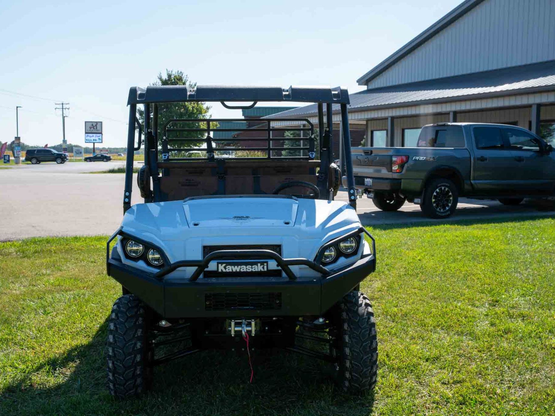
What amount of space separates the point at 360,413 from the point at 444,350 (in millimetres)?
1205

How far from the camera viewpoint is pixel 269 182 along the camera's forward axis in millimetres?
4882

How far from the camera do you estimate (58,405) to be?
356cm

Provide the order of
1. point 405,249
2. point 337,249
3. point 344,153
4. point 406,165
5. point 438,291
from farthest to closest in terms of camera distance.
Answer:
point 406,165 > point 405,249 > point 438,291 > point 344,153 > point 337,249

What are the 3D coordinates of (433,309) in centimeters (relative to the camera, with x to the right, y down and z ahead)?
(144, 95, 537)

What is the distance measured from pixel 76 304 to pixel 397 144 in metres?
19.5

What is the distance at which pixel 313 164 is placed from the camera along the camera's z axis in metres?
5.01

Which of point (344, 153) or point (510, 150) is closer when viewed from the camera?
point (344, 153)

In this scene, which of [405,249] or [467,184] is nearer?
[405,249]

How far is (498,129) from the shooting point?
40.0ft

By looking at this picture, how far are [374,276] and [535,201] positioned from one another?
34.2 ft

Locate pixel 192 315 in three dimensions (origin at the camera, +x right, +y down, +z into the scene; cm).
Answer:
(-48, 61, 325)

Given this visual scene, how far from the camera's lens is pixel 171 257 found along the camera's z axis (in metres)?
3.33

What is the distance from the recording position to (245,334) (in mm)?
3371

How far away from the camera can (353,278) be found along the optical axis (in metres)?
3.45

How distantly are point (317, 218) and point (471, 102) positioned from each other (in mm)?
14509

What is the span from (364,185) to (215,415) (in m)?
8.84

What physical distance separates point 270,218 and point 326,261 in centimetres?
43

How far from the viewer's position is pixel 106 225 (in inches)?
427

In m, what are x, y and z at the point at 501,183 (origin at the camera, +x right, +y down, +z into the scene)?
(4.66, -0.50, 12.05)

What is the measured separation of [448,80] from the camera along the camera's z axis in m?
23.1

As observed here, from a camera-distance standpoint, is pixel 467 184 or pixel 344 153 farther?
pixel 467 184

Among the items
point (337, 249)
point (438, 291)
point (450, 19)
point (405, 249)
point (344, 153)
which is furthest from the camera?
point (450, 19)
